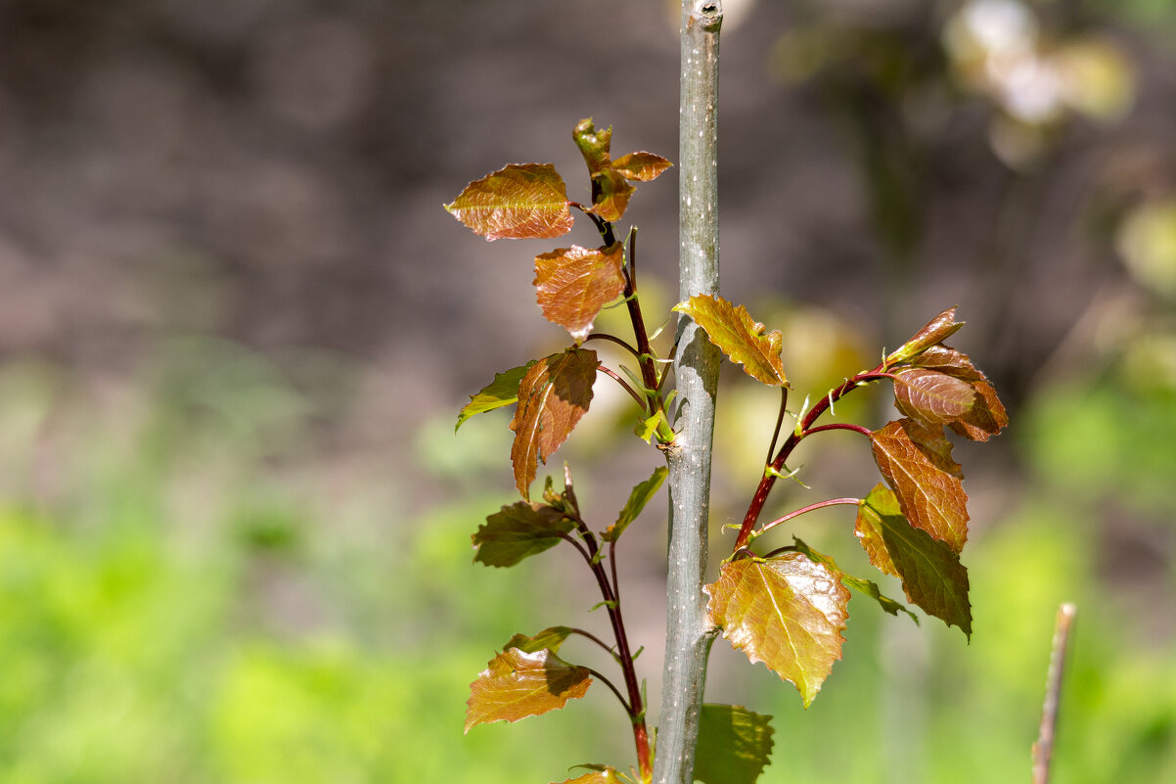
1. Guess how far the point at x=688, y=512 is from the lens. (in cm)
48.5 centimetres
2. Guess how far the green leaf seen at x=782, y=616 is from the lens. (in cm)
46.4 centimetres
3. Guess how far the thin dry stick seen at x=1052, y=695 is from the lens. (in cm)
54.8 centimetres
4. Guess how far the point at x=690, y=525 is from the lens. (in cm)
48.6 centimetres
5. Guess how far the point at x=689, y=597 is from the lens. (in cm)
48.7 centimetres
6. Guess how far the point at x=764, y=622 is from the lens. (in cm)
46.1 centimetres
